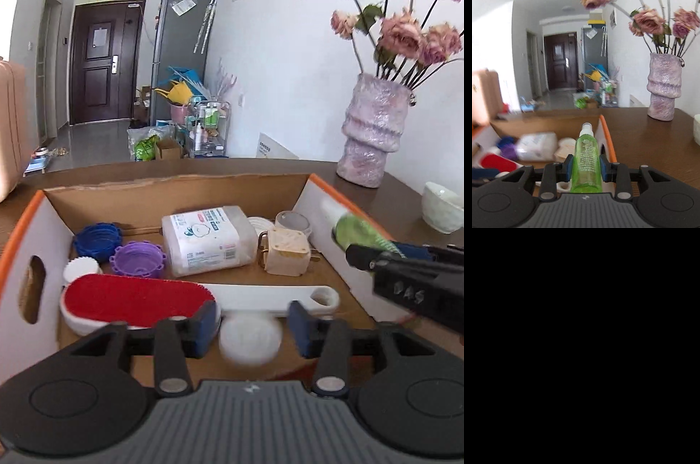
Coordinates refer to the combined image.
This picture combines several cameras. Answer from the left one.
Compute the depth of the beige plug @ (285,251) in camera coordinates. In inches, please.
10.0 inches
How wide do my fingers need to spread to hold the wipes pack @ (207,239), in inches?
3.4 inches
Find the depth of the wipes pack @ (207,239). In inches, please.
9.2 inches
